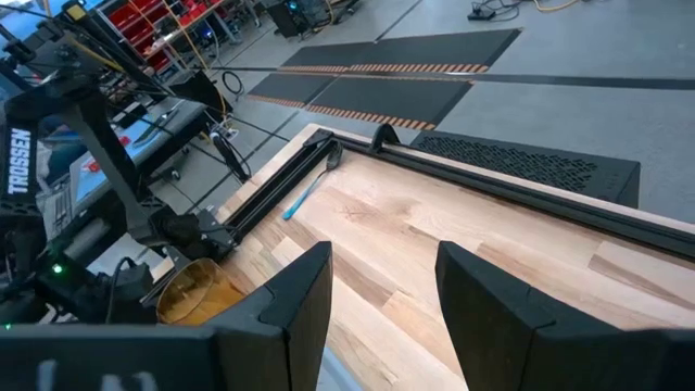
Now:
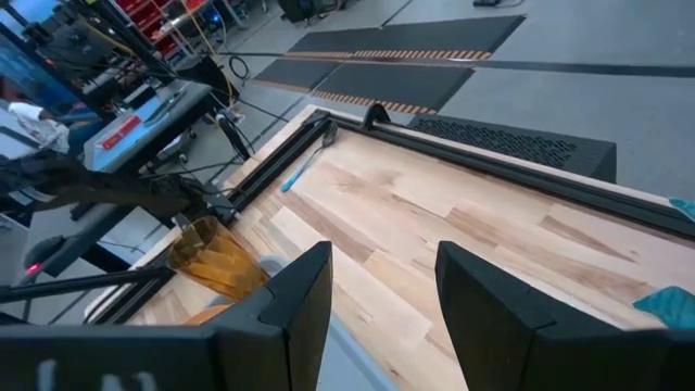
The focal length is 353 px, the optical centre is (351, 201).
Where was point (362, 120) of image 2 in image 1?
[370, 141]
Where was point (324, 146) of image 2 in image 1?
[328, 169]
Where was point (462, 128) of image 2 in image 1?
[470, 146]
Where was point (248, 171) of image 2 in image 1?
[245, 195]
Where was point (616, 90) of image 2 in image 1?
[618, 103]
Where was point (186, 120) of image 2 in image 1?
[179, 139]
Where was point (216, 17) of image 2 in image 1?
[209, 33]
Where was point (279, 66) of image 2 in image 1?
[273, 81]
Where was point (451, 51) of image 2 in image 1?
[447, 65]
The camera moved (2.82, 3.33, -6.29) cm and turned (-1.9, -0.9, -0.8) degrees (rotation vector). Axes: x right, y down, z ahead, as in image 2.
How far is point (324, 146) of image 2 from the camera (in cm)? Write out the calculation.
In image 1: (328, 169)
Lens distortion: small
Corrected for the turn = (328, 169) rotated by (1.9, 0.9, 0.8) degrees = (334, 157)
Parallax in y = 157 - 146 = 11 px
Pixels from centre = 157 - 201 = -44 px
Depth = (focal length * move down - pixels from centre * move ahead) / parallax = (353 * 3.33 - (-44) * (-6.29)) / 11 = (1175.49 - 276.76) / 11 = 898.73 / 11 = 81.7 cm
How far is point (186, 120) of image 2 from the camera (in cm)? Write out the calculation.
In image 1: (179, 139)
Lens distortion: small
Corrected for the turn = (179, 139) rotated by (1.9, 0.9, 0.8) degrees = (186, 125)
Parallax in y = 125 - 120 = 5 px, too small to triangulate
Depth by eye: about 114.3 cm
